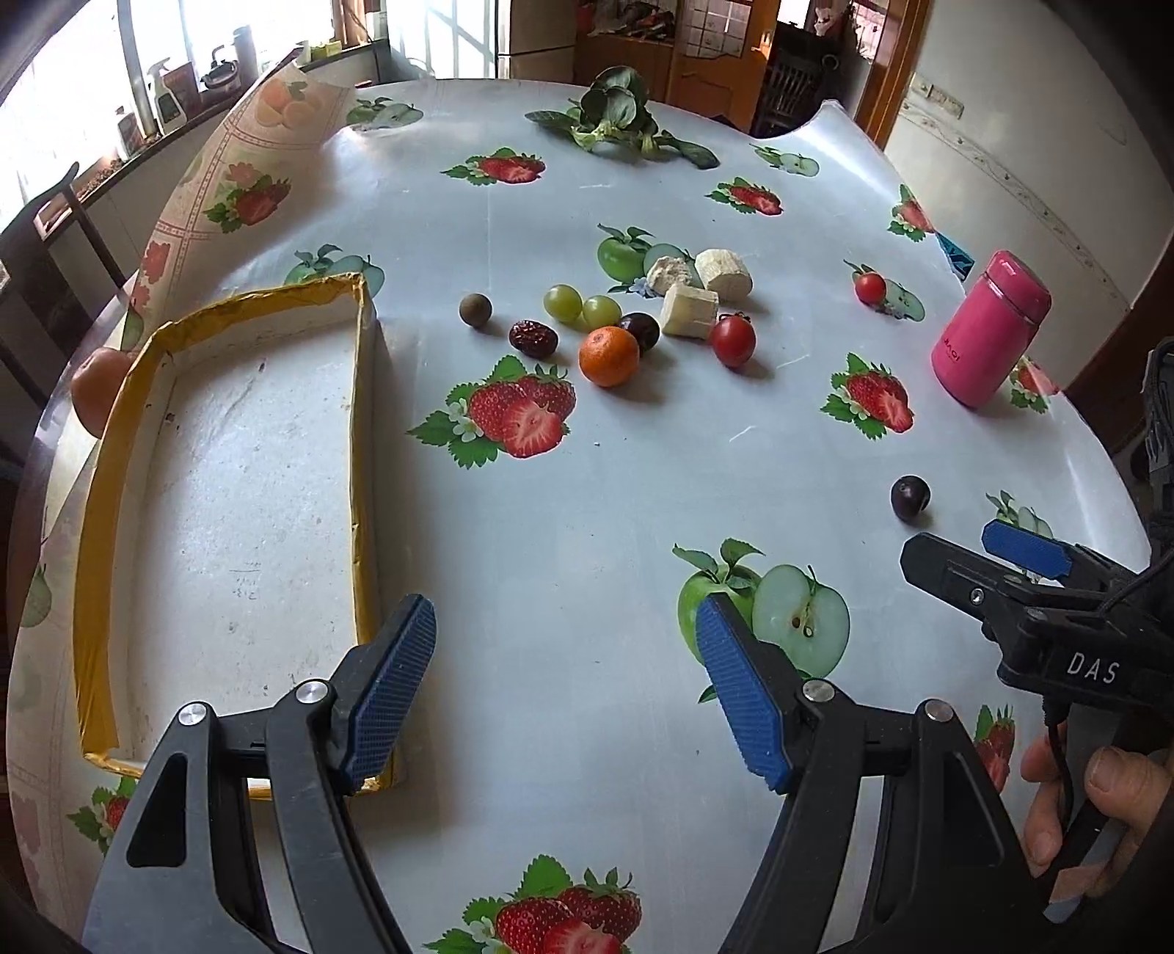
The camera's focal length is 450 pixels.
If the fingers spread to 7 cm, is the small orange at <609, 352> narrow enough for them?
yep
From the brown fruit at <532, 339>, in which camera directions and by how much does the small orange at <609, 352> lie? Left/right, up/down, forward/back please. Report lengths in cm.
4.4 cm right; 1.4 cm down; 1.8 cm back
